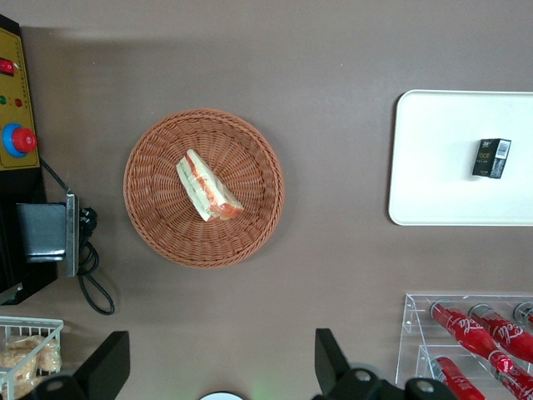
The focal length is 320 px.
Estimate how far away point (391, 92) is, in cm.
62.2
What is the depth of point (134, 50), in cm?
59.9
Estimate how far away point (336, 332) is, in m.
0.699
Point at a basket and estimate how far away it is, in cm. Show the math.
Location: (237, 153)
Edge pixels: (187, 110), (220, 266)
Apparent size = √((220 − 187)² + (266 − 110)²) = 159 px
Actual size ≈ 29.3 cm
Depth = focal length × actual size / apparent size = 320 × 29.3 / 159 = 59.0 cm
